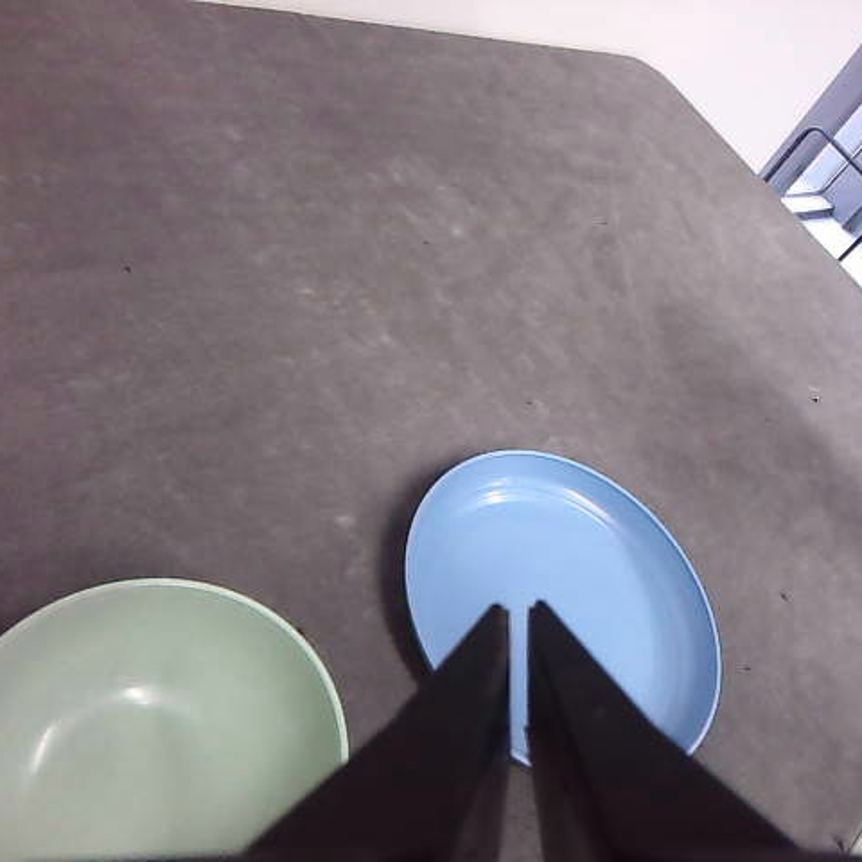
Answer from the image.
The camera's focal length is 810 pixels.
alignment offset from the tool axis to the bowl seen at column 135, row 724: 15.6 cm to the left; 15.6 cm down
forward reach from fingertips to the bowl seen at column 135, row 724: 16.4 cm
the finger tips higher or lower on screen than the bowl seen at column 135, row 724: higher
